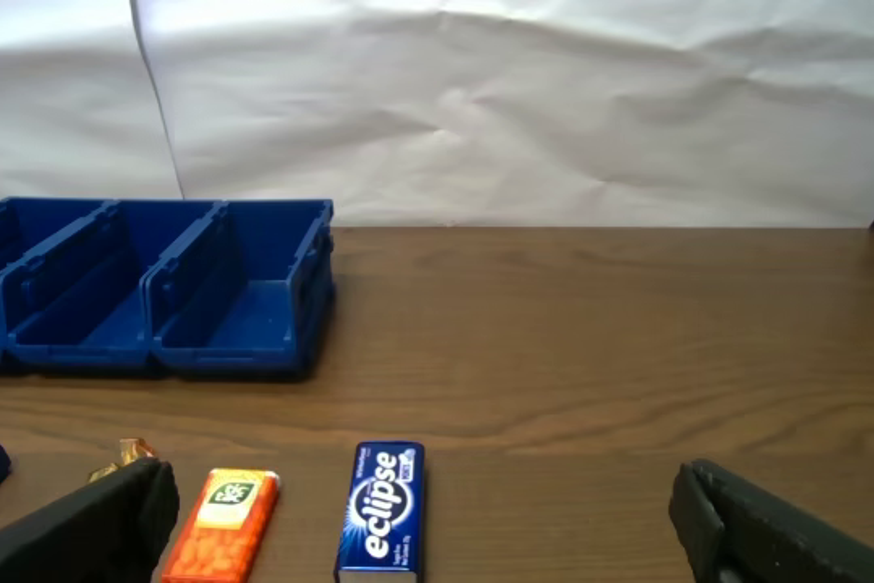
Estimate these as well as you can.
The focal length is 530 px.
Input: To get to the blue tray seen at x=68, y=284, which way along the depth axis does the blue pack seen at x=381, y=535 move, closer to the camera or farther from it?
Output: farther
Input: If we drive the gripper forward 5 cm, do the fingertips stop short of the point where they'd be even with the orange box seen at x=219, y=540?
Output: yes
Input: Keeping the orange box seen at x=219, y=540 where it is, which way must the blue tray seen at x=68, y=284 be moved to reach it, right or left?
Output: right
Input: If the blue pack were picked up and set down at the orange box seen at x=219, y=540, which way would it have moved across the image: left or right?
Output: left
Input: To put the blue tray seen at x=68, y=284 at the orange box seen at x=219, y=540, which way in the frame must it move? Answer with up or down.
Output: down
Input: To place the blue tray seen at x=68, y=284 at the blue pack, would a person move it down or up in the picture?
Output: down
